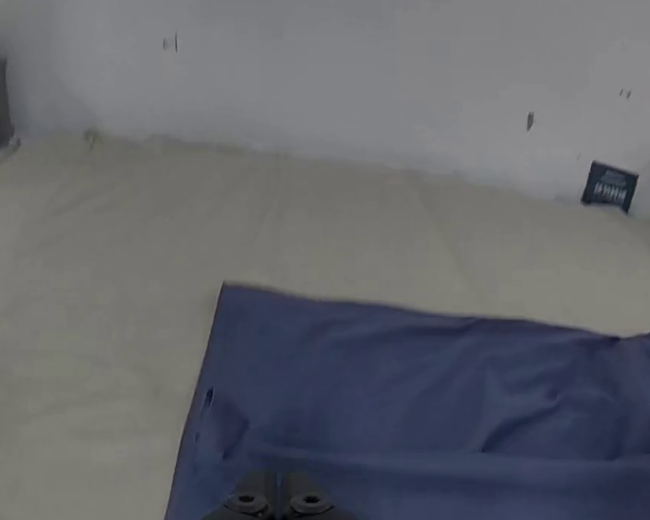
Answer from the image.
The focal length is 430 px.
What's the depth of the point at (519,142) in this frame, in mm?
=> 1068 millimetres
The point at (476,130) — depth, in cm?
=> 106.7 centimetres
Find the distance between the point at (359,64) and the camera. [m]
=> 1.022 metres
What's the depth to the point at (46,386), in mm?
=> 314 millimetres
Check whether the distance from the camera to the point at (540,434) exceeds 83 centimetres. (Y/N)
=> N
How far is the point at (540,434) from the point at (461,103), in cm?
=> 90.6 centimetres
